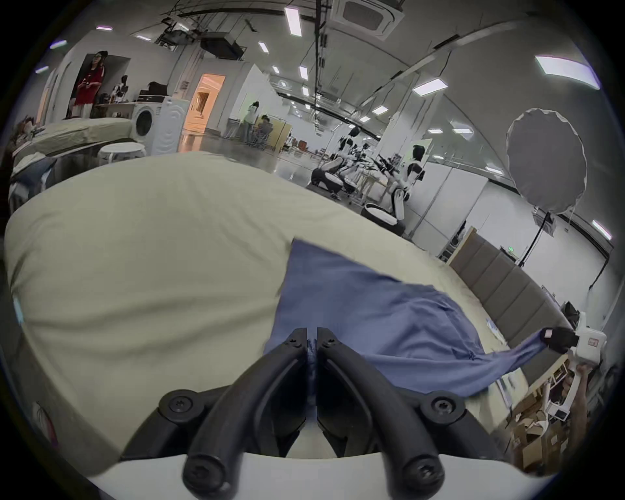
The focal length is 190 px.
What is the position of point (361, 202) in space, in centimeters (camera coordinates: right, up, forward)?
(125.4, 123.2, 451.2)

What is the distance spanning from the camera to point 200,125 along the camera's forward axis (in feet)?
16.730

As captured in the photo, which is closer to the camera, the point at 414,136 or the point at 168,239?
the point at 168,239

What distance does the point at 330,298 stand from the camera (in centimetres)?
31.2

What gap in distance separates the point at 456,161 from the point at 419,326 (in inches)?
410.53

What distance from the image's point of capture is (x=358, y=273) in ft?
1.336

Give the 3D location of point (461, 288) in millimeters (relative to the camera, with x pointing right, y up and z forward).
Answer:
(868, -220, 841)

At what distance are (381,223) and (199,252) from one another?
264.7cm

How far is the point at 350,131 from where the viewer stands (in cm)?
339.6

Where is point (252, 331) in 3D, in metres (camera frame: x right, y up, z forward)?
(-0.073, -0.098, 0.204)

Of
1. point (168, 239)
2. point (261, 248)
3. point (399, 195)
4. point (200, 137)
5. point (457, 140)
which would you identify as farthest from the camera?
point (457, 140)

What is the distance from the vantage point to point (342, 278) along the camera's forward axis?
372 millimetres

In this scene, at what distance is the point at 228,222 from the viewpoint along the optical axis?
1.277 ft

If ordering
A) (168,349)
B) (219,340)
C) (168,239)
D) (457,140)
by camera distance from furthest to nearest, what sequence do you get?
(457,140), (168,239), (219,340), (168,349)

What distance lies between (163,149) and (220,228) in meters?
2.539

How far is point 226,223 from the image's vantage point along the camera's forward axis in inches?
14.99

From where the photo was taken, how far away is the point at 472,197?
2120 millimetres

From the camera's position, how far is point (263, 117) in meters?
5.498

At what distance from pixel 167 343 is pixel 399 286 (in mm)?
489

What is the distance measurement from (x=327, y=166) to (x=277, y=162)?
1916mm

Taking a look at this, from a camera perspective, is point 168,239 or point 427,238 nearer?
point 168,239

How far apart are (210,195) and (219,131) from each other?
284.04 inches

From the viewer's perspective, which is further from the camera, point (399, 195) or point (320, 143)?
point (320, 143)
